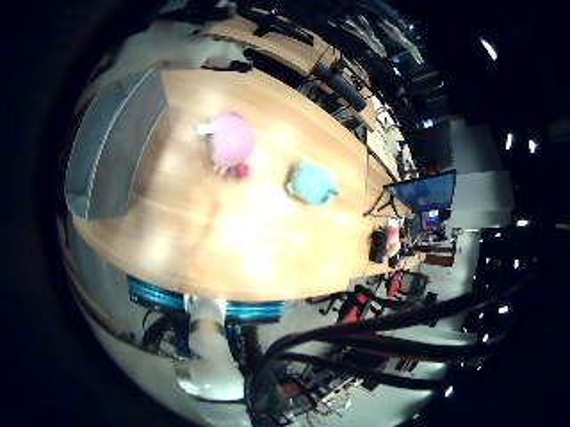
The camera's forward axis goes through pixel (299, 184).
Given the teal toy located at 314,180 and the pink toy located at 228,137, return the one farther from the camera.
the teal toy
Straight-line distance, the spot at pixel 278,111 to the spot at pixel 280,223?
37.4 cm
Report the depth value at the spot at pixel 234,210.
31.9 cm
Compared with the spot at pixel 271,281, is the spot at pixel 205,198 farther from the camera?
no
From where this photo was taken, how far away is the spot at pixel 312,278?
42.9 cm
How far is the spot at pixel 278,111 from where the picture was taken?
40.6 cm
